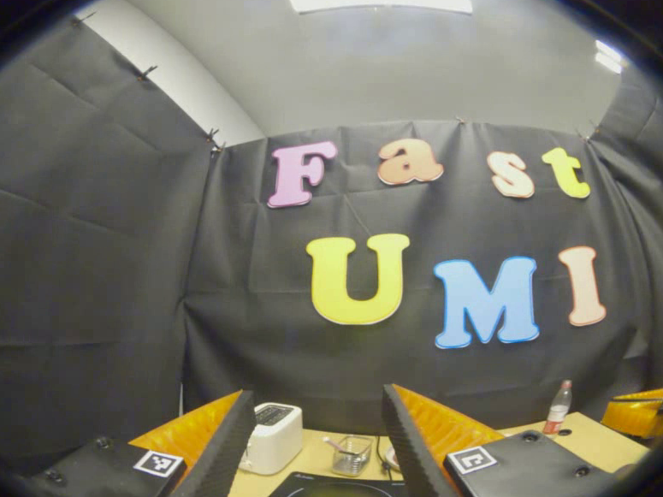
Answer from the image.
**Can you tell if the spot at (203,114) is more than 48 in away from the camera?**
yes

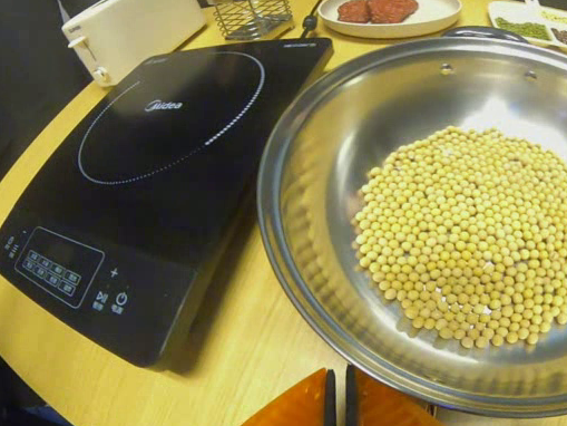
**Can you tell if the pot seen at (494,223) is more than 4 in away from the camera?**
yes

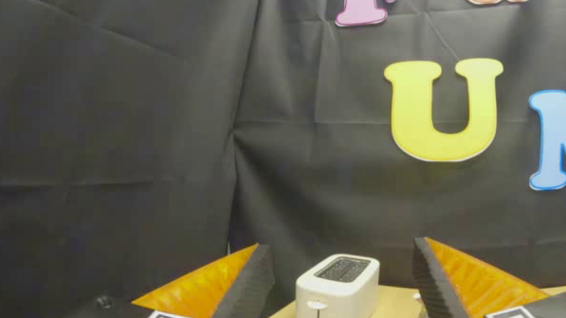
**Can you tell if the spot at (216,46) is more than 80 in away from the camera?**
no

